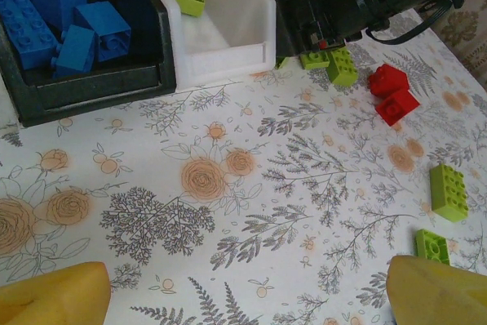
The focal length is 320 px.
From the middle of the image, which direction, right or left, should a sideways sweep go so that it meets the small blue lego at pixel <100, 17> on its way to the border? left
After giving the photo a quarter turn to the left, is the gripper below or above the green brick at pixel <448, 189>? below
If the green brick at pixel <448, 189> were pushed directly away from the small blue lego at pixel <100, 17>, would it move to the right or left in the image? right
